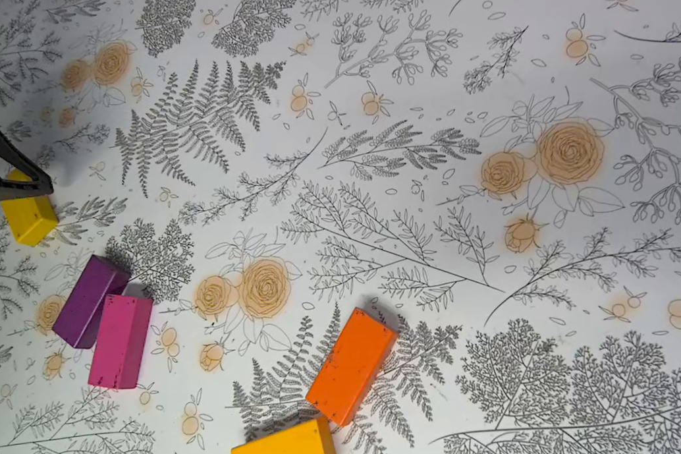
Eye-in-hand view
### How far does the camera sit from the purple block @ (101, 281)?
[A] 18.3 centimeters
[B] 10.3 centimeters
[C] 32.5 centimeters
[C]

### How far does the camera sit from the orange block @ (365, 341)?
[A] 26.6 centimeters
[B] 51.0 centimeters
[A]

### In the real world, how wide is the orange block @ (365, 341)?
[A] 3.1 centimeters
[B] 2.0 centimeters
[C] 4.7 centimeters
[A]

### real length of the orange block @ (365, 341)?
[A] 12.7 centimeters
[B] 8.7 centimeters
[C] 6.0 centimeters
[C]

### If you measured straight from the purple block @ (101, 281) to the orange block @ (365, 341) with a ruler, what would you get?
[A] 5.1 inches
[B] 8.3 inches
[B]

